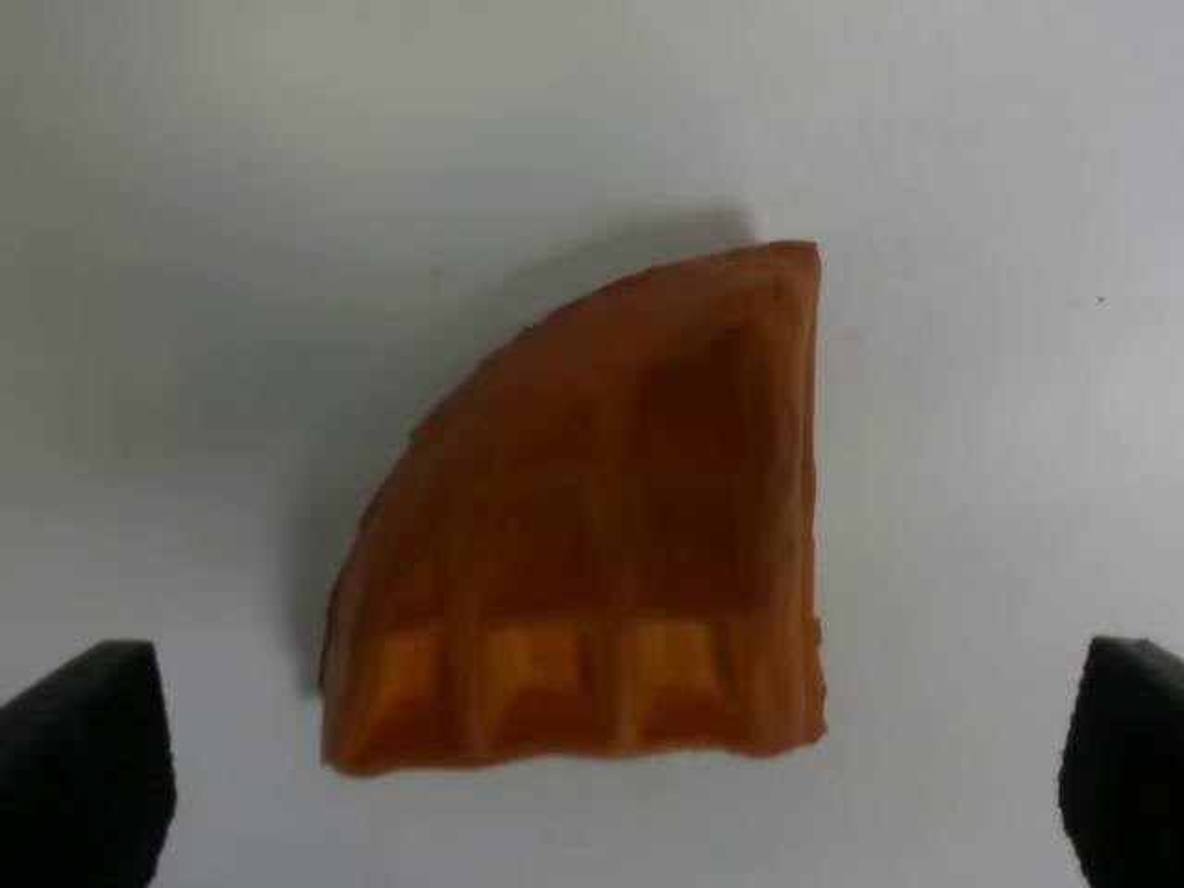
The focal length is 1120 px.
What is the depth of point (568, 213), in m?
0.183
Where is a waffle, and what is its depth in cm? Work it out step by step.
Position in the image: (592, 537)
Edges: (569, 304), (574, 754)
Apparent span = √((574 − 569)² + (754 − 304)²) = 450 px
Actual span ≈ 7.0 cm
Distance from the camera = focal length × actual span / apparent span = 1120 × 7.0 / 450 = 17.4 cm
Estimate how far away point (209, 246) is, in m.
0.187
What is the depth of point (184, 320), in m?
0.190
